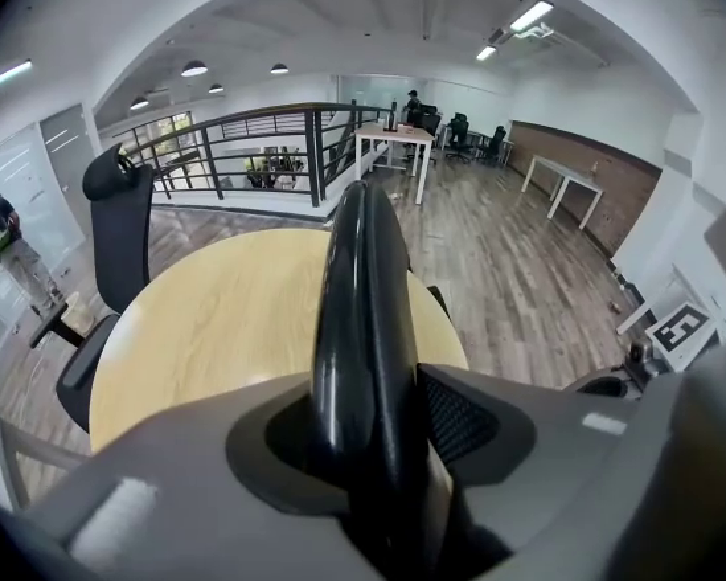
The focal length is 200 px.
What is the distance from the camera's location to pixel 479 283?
129.9cm

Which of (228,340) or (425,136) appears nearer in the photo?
(228,340)

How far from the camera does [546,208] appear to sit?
8.063 ft

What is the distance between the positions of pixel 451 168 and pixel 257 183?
3662mm

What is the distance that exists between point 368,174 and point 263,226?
1.918 metres

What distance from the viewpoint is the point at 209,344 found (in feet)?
0.810

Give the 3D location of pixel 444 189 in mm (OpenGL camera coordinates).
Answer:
(1180, 1455, -2520)

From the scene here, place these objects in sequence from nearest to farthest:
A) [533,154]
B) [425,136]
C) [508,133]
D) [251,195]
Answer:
[425,136], [251,195], [533,154], [508,133]

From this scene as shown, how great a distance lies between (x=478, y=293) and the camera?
4.084 ft

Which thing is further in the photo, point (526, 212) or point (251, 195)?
point (526, 212)

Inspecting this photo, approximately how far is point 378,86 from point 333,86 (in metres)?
1.473

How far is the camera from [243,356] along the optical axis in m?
0.241

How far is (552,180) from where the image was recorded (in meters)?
2.697

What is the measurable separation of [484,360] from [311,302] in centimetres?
102.8

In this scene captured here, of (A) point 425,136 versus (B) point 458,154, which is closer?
(A) point 425,136

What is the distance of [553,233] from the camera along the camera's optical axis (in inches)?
74.05

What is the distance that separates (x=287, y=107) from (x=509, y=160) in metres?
6.331

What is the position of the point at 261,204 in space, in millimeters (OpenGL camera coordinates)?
(-1083, 878, -1874)

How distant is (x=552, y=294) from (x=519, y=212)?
1.650 metres

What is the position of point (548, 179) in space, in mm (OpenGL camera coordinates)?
(3911, 2294, -2806)

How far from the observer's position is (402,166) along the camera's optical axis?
10.370 feet

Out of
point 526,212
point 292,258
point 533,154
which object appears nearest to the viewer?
point 292,258

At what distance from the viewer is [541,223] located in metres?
2.053
